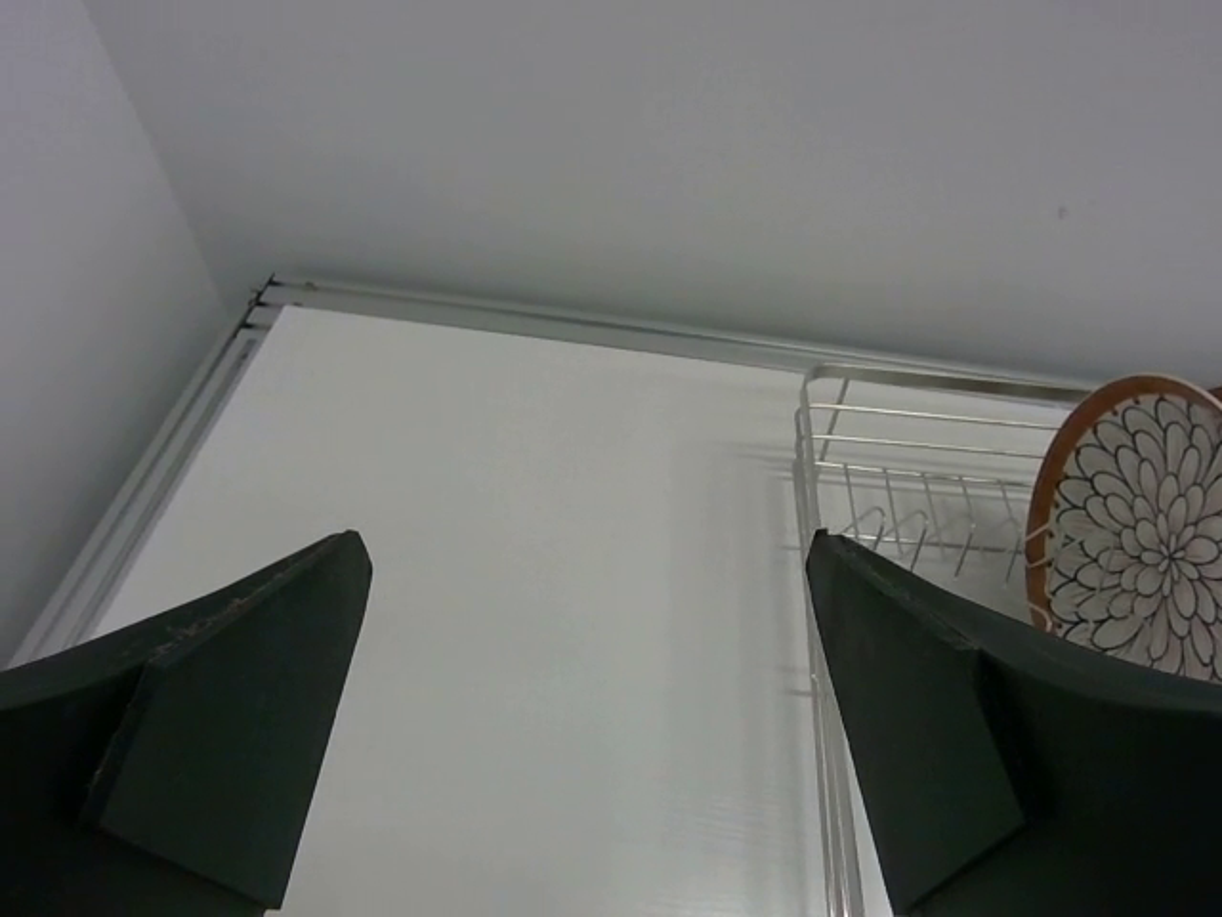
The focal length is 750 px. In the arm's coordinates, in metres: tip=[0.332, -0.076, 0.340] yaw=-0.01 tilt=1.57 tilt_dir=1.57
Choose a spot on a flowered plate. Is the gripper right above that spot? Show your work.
Flowered plate: pixel (1127, 501)
Going straight down, the gripper lands at: (548, 888)
Offset right in the image: about 0.326 m
Offset up in the image: about 0.179 m
Image right, in the arm's axes = (cos(yaw), sin(yaw)) = (cos(-0.01), sin(-0.01)) = (1.000, -0.010)
Image up, in the arm's axes = (-sin(yaw), cos(yaw)) = (0.010, 1.000)
Move = offset right * image right + offset up * image up = 0.326 * (1.000, -0.010) + 0.179 * (0.010, 1.000) = (0.328, 0.176) m
New position = tip + move = (0.332, -0.076) + (0.328, 0.176) = (0.660, 0.100) m
Distance to move = sqrt(0.328^2 + 0.176^2) = 0.372 m
Lined up (within 0.02 m)? 0.372 >= 0.02, so no
